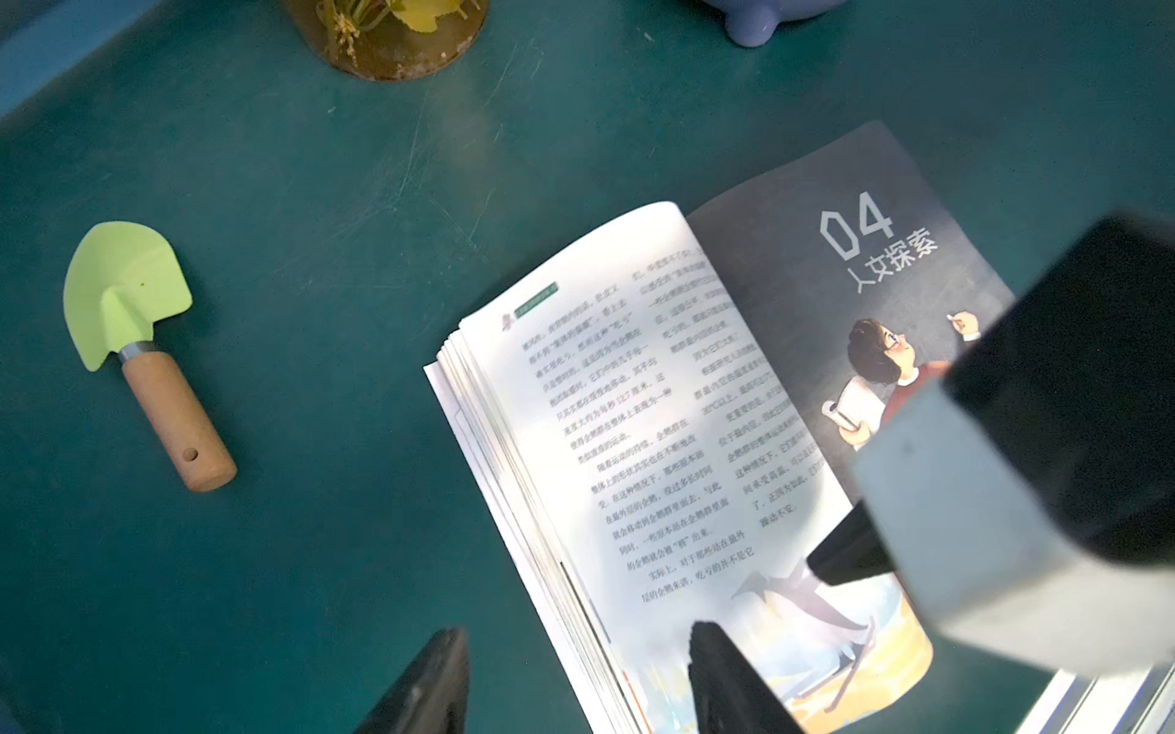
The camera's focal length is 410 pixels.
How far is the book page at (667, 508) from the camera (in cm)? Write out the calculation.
True size ~ 14.5 cm
Opposite edges: (572, 564), (807, 429)
Size in pixels = sqrt((807 - 572)**2 + (564 - 429)**2) = 271 px
Depth = focal length * true size / size in pixels = 410 * 14.5 / 271 = 21.9 cm
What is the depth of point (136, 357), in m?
0.227
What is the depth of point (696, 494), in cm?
22.0
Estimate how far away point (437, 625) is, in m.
0.228
